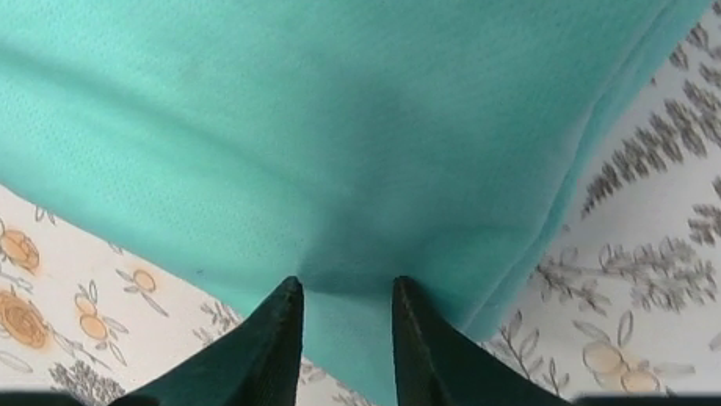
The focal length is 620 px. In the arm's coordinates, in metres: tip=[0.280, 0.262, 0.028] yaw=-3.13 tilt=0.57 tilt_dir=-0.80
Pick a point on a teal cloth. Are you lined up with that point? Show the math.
Teal cloth: at (322, 16)
Where the gripper would land: (348, 286)
Error right in the picture ≈ 0.001 m
Error up in the picture ≈ 0.065 m
Picture right, in the arm's axes = (cos(yaw), sin(yaw)) = (cos(-3.13), sin(-3.13)) = (-1.000, -0.012)
Picture up, in the arm's axes = (-sin(yaw), cos(yaw)) = (0.012, -1.000)
Move = error right × picture right + error up × picture up = 0.001 × (-1.000, -0.012) + 0.065 × (0.012, -1.000) = (0.000, -0.065) m
Goal = tip + move = (0.280, 0.262) + (0.000, -0.065) = (0.280, 0.197) m
Length of the move = √(0.000² + (-0.065)²) = 0.065 m
Lined up (within 0.02 m)? 0.065 ≥ 0.02, so no
